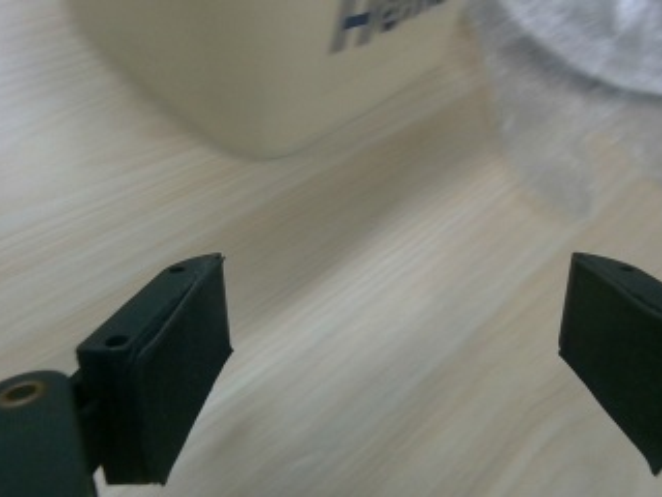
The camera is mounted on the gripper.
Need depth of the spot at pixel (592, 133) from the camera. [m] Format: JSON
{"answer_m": 0.204}

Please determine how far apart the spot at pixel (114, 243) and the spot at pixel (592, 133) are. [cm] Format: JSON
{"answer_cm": 20.8}

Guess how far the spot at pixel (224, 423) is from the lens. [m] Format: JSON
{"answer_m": 0.122}

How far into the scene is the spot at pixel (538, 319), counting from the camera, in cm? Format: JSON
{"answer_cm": 14.6}

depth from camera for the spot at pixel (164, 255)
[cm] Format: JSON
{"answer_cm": 15.0}

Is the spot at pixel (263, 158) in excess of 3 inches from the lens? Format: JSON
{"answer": true}

